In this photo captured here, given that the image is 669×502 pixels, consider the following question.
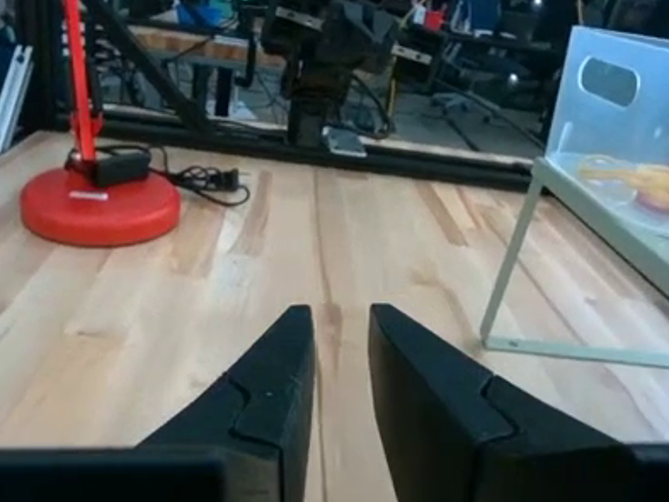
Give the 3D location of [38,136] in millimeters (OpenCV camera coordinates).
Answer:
(-382, -147, 689)

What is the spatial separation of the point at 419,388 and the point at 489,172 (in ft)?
2.530

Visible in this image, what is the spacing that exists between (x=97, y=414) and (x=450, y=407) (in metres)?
0.298

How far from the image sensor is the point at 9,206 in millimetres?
510

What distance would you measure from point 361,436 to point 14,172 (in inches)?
18.93

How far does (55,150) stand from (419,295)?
475mm

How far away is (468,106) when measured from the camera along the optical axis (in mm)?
4230

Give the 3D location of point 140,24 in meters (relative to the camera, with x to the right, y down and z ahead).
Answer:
(-0.625, -0.729, 1.734)

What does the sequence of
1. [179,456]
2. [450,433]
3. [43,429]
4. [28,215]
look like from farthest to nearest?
[28,215], [43,429], [450,433], [179,456]

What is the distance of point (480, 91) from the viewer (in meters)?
4.195

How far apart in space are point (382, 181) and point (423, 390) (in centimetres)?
68.5

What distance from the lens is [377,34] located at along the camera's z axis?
20.86 inches

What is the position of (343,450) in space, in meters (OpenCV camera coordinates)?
(0.005, 0.116, 0.326)

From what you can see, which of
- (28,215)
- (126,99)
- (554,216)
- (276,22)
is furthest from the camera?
(126,99)

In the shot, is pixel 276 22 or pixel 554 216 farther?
pixel 554 216

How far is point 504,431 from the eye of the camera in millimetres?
63

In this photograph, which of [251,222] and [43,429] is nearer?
[43,429]

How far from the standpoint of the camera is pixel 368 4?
1.869 ft

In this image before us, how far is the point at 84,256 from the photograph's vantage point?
457mm

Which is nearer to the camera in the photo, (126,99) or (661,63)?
(661,63)

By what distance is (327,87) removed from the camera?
0.721 meters

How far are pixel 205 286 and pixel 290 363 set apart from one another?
15.18 inches

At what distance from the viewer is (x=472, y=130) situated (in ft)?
13.375
